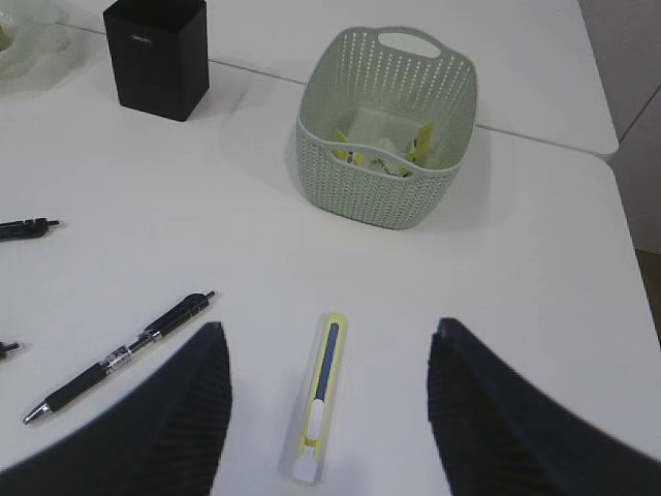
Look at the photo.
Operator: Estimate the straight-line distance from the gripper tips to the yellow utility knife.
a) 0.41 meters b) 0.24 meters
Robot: b
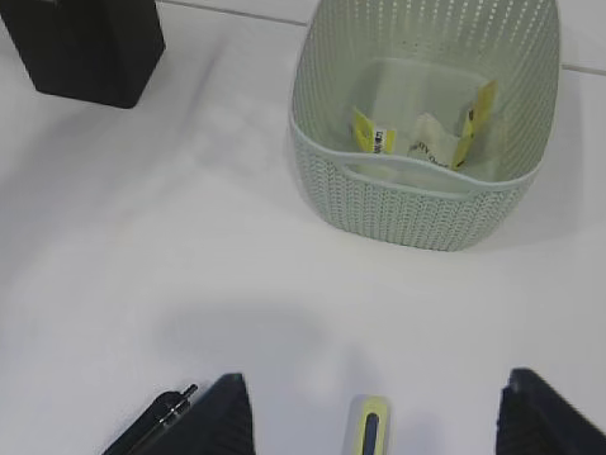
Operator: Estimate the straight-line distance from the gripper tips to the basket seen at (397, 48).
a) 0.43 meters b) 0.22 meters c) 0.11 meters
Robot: a
